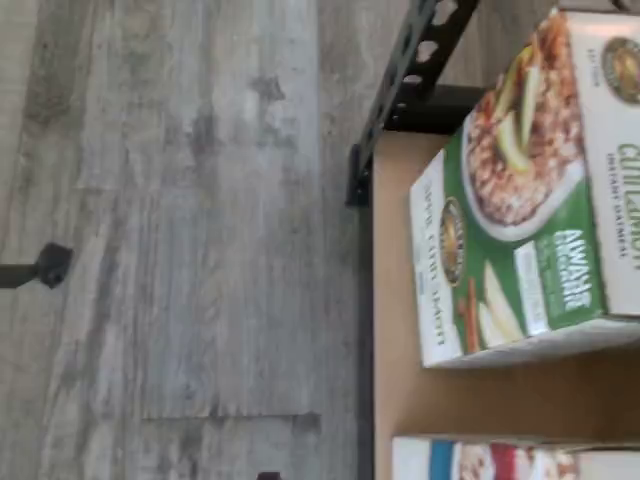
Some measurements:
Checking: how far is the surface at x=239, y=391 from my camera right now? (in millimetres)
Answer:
Looks like 459 millimetres.
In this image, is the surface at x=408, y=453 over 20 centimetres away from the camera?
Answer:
yes
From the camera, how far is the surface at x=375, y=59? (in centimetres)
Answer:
Somewhere near 55.7 centimetres.
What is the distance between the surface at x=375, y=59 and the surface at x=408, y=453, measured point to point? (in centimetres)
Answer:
It comes to 36.1 centimetres.
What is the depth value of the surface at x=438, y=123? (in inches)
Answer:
Somewhere near 17.0 inches.
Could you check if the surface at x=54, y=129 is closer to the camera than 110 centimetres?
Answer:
yes
